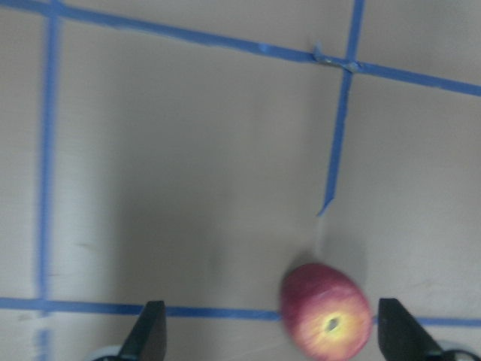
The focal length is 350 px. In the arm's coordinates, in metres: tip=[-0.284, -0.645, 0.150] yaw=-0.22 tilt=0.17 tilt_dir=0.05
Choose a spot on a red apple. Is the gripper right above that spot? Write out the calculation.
Red apple: at (326, 315)
Going straight down, the gripper lands at: (229, 234)
Offset right in the image ≈ 0.067 m
Offset up in the image ≈ -0.054 m
Image right, in the arm's axes = (cos(yaw), sin(yaw)) = (cos(-0.22), sin(-0.22)) = (0.976, -0.218)
Image up, in the arm's axes = (-sin(yaw), cos(yaw)) = (0.218, 0.976)
Move = offset right · image right + offset up · image up = 0.067 · (0.976, -0.218) + (-0.054) · (0.218, 0.976) = (0.054, -0.067) m
Goal = tip + move = (-0.284, -0.645) + (0.054, -0.067) = (-0.230, -0.712) m
Distance to move = √(0.054² + (-0.067)²) = 0.086 m
Lined up (within 0.02 m)? 0.086 ≥ 0.02, so no
